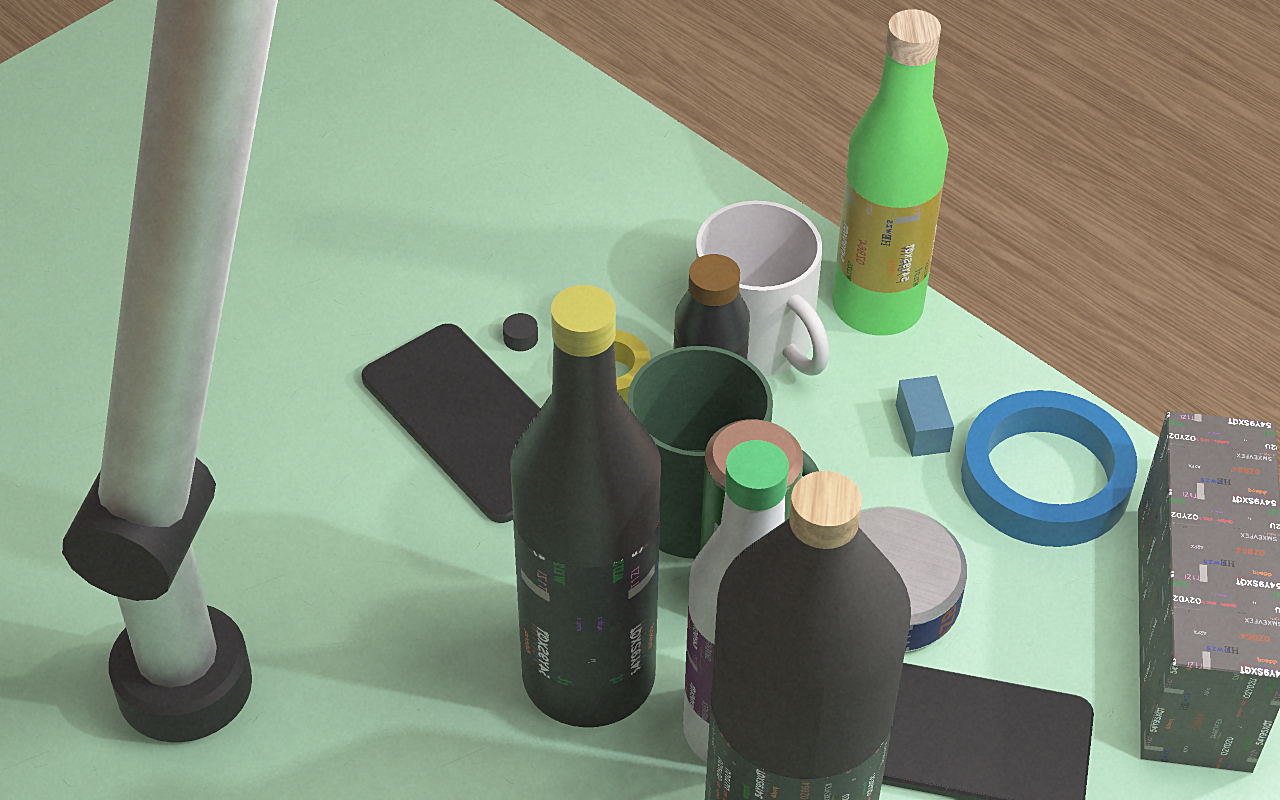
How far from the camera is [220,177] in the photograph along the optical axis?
891mm

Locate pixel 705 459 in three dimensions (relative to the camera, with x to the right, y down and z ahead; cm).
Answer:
(3.5, 3.2, 118.5)

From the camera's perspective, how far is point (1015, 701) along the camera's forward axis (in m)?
1.230

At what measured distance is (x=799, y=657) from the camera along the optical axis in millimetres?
965

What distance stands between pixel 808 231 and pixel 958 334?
5.00 inches

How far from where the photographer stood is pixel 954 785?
47.04 inches

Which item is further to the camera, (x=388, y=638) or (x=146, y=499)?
(x=388, y=638)

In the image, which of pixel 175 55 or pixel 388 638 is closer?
pixel 175 55

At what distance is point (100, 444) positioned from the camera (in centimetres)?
135.6

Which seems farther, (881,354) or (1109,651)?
(881,354)

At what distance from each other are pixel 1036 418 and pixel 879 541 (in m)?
0.157

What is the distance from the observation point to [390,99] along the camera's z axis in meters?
1.565

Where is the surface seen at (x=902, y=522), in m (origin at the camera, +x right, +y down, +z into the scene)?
(0.152, 0.071, 1.278)

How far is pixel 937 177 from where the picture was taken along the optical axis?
1329mm

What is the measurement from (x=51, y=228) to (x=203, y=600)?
40.7 centimetres

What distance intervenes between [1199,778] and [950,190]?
135.0cm

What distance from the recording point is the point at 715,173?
151.9 cm
